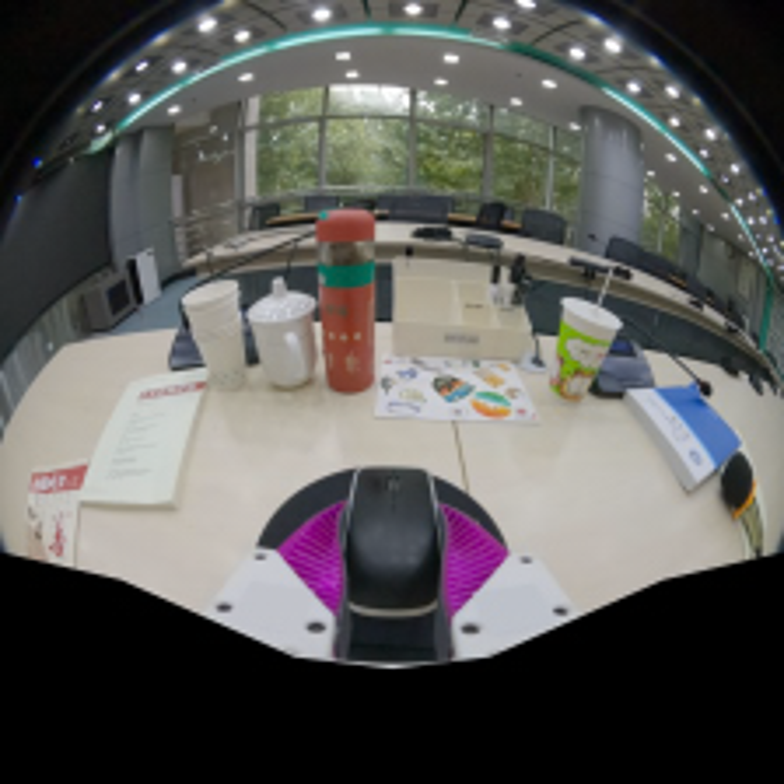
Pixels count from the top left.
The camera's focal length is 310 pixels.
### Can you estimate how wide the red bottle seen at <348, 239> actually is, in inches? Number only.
2.3

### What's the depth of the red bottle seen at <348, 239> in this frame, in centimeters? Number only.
28.5

